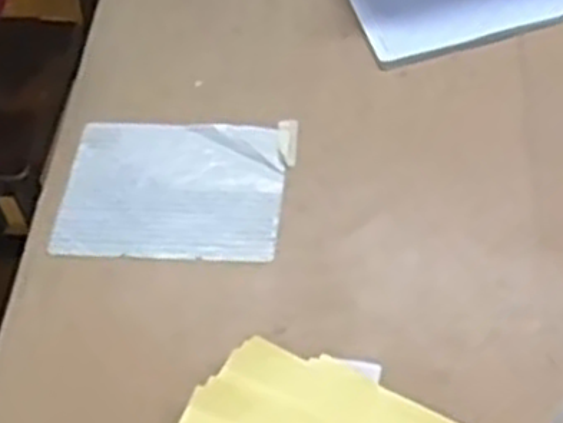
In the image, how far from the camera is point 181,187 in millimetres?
931

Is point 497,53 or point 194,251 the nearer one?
point 194,251

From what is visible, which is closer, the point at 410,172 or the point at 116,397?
the point at 116,397

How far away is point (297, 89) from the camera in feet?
3.269

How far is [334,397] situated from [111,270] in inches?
8.79

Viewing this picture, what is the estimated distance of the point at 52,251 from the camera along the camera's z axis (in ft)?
2.965

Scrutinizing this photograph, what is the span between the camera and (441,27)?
39.85 inches

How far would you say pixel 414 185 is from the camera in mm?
927

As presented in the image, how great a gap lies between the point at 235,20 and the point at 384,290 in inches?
14.13

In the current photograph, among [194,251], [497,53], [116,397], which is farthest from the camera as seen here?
[497,53]

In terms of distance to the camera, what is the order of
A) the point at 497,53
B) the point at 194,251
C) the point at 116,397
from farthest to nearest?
the point at 497,53, the point at 194,251, the point at 116,397

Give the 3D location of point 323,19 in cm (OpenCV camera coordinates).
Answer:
(4.4, -20.4, 105.7)

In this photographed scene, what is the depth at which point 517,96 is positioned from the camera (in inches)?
38.12

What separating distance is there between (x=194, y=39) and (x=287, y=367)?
0.389m

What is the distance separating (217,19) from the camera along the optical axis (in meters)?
1.058

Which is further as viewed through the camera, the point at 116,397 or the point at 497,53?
the point at 497,53

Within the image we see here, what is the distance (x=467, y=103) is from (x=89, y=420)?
0.458 meters

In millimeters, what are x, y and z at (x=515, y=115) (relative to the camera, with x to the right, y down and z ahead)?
(228, -94, 957)

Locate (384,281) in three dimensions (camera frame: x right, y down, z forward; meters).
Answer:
(0.090, 0.061, 0.870)

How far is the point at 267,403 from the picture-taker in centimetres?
79.2

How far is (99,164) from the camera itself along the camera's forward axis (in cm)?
95.3

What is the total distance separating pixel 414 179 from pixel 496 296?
14.4 cm

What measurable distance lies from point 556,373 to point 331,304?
0.641 feet
